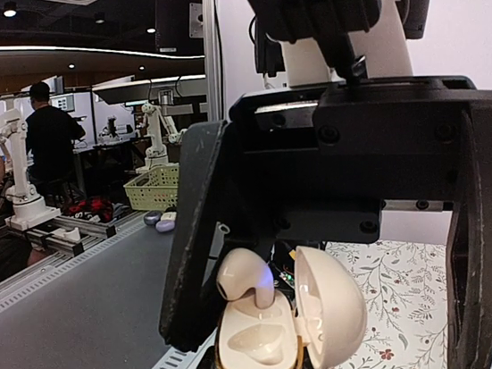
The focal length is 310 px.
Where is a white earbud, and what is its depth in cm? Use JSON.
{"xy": [245, 271], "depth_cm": 9.2}
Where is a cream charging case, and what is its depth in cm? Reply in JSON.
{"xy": [260, 342], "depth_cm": 7.6}
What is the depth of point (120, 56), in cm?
432.8
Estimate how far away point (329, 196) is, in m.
0.128
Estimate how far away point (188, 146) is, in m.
0.109
